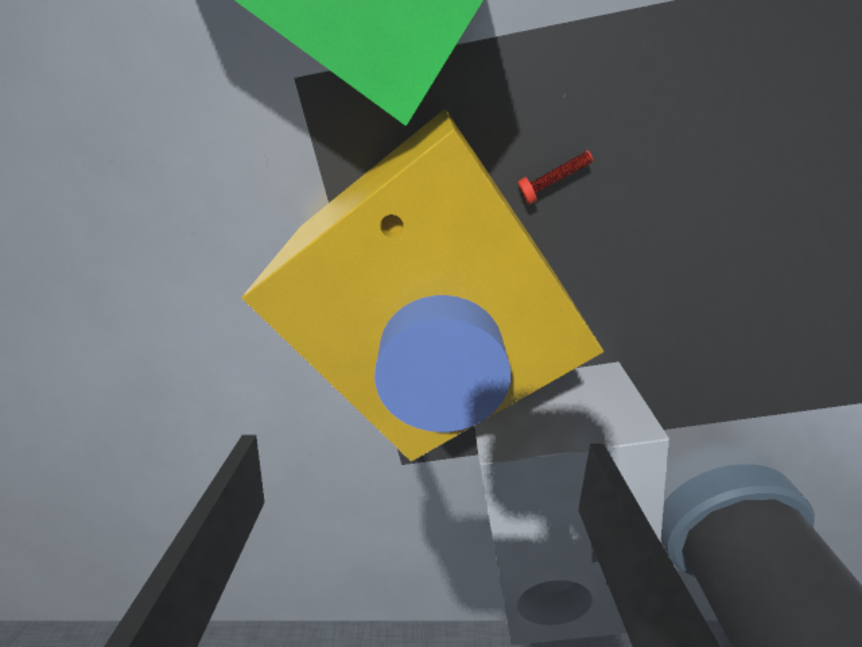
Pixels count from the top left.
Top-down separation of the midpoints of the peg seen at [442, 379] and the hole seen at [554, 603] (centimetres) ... 19
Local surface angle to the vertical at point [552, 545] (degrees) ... 90
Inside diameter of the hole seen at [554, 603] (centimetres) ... 4
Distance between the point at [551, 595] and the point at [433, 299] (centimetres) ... 23
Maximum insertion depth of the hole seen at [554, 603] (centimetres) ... 2
